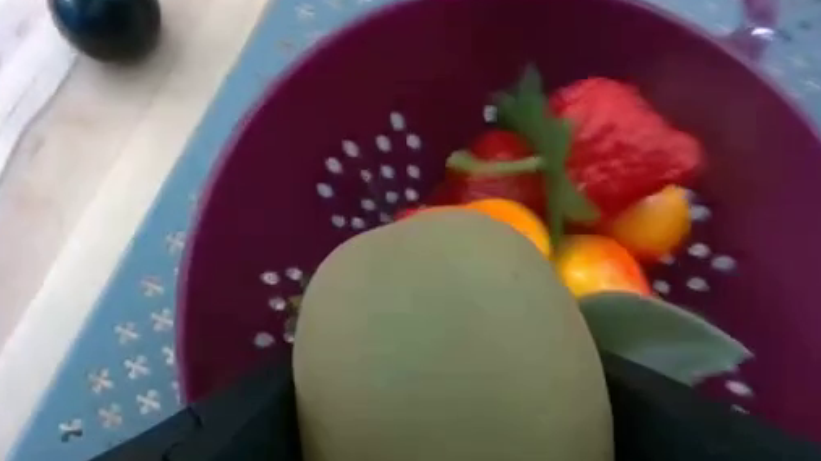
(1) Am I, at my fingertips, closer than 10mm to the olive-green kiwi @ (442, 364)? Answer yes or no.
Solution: No
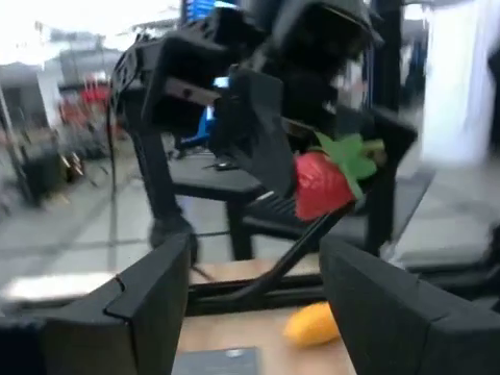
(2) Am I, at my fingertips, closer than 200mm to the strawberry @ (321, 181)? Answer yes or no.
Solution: Yes
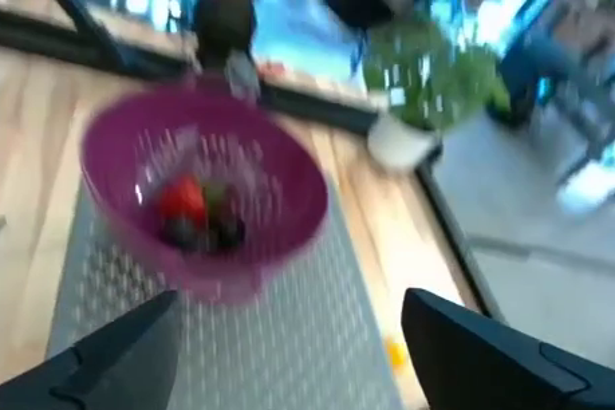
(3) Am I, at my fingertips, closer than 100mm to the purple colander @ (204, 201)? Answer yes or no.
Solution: No
